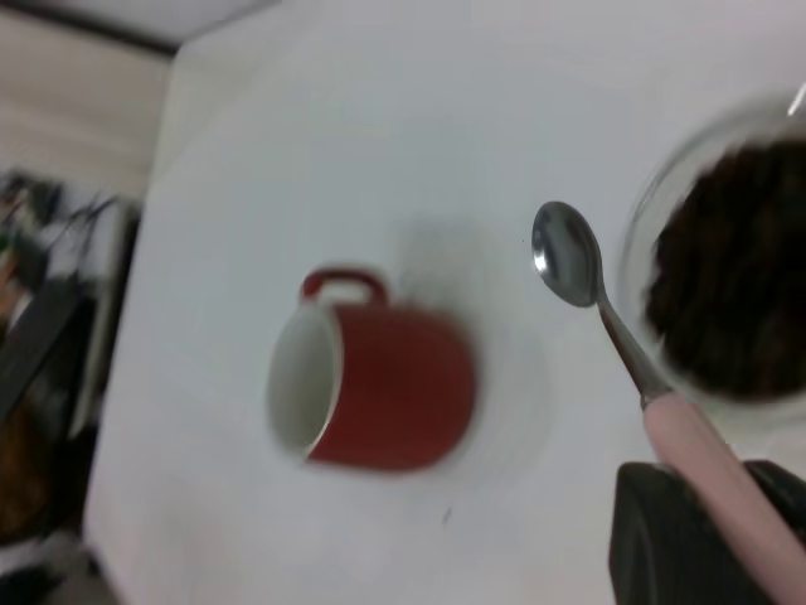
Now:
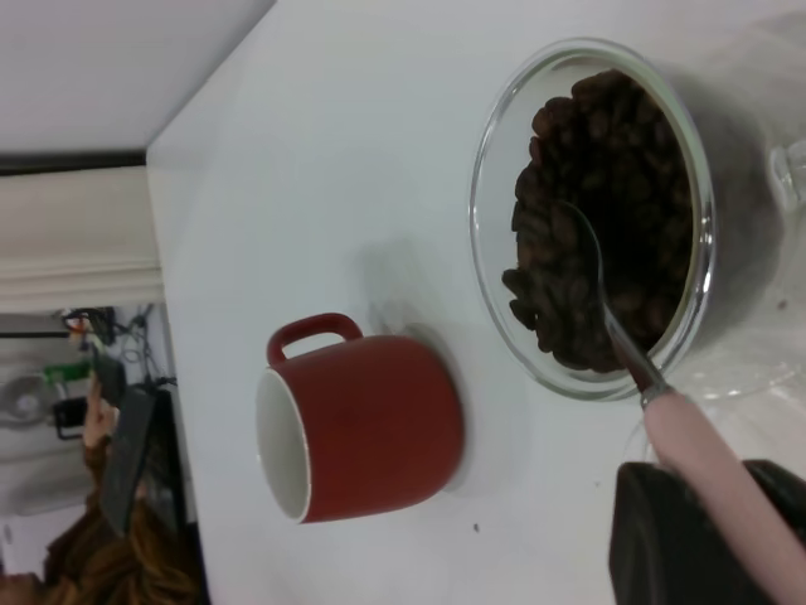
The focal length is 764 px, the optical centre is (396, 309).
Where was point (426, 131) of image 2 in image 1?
[532, 131]
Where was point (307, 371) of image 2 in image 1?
[358, 319]
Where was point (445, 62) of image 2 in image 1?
[579, 73]
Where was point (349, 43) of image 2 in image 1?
[471, 22]
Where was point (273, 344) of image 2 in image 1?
[314, 279]
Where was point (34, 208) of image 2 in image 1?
[45, 65]
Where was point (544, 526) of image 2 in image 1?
[532, 529]
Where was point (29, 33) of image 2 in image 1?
out of view
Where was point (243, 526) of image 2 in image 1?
[161, 447]
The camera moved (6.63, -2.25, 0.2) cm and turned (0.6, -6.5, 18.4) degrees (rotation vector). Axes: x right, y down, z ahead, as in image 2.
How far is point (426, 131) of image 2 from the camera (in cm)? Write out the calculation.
In image 1: (532, 131)
Lens distortion: small
Without the rotation = (532, 131) rotated by (-0.6, 6.5, -18.4) degrees = (558, 87)
Shift in x = 558 - 426 = 132 px
Pixels from centre = 558 - 396 = 162 px
Depth = (focal length · move right - pixels from centre · move ahead) / shift = (764 · 6.63 - 162 · 0.2) / 132 = (5065.32 - 32.4) / 132 = 5032.92 / 132 = 38.1 cm
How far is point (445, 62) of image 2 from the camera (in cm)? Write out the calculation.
In image 1: (579, 73)
Lens distortion: small
Without the rotation = (579, 73) rotated by (-0.6, 6.5, -18.4) degrees = (585, 14)
Shift in x = 585 - 445 = 140 px
Pixels from centre = 585 - 396 = 189 px
Depth = (focal length · move right - pixels from centre · move ahead) / shift = (764 · 6.63 - 189 · 0.2) / 140 = (5065.32 - 37.8) / 140 = 5027.52 / 140 = 35.9 cm
